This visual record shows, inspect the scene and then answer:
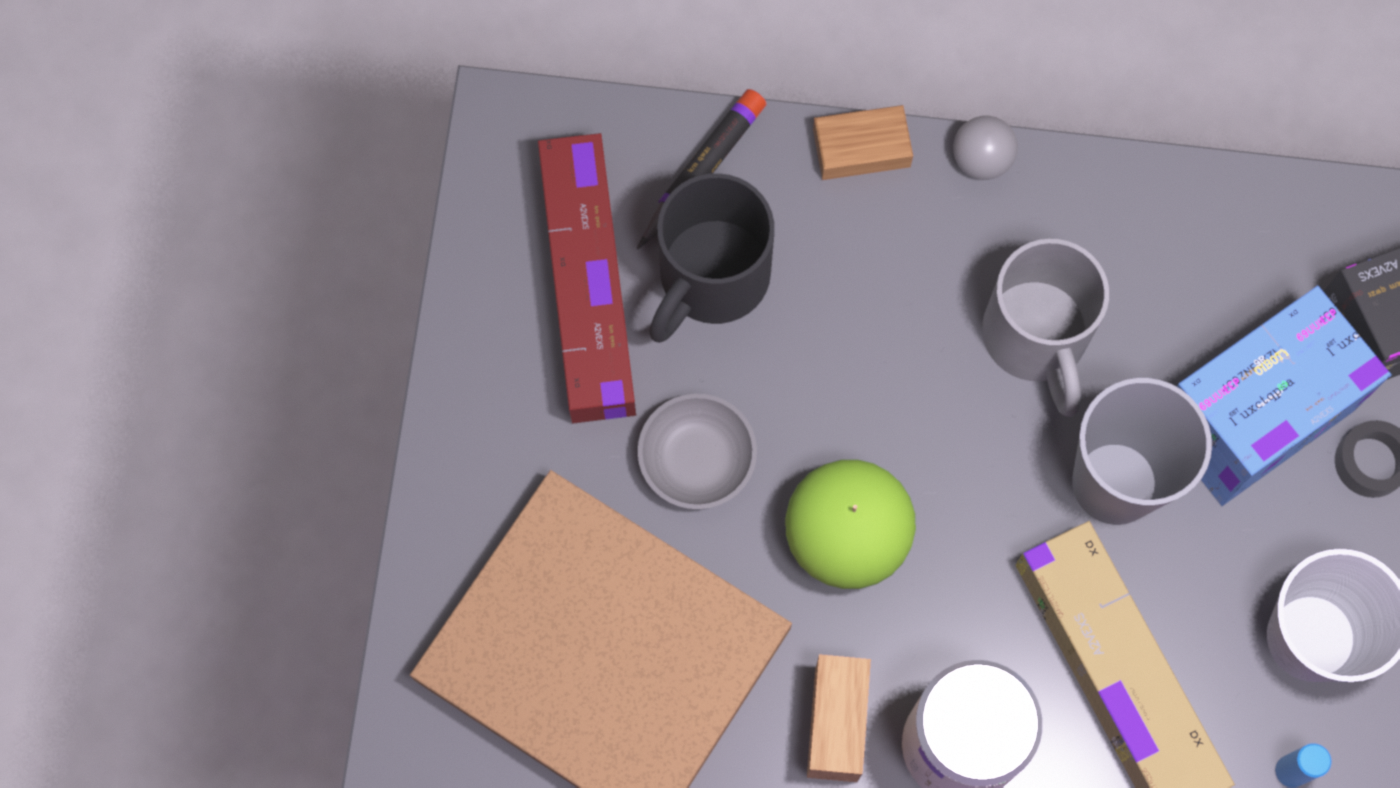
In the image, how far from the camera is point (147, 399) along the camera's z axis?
7.233ft

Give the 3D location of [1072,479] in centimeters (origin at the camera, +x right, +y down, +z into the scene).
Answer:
(24.2, 5.6, 148.1)

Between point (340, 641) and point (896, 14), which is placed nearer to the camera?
point (340, 641)

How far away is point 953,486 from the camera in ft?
4.865

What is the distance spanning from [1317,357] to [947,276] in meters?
0.249

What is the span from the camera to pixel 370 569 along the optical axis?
215.8 centimetres

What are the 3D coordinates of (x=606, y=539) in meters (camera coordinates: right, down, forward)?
(-0.059, 0.092, 1.450)

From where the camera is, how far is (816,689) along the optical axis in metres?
1.400

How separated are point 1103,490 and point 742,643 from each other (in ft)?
0.801

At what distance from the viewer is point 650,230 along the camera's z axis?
1519 mm

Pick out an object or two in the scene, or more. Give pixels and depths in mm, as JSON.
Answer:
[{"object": "marker", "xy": [713, 149], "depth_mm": 1529}, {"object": "ball", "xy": [985, 147], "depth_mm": 1503}]

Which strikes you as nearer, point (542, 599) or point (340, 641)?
point (542, 599)

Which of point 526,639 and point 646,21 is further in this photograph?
point 646,21

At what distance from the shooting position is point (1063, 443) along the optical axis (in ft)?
4.890

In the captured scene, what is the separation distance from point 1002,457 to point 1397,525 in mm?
258

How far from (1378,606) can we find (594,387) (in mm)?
509

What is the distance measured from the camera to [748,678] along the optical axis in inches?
56.11

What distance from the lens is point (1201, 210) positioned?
60.42 inches
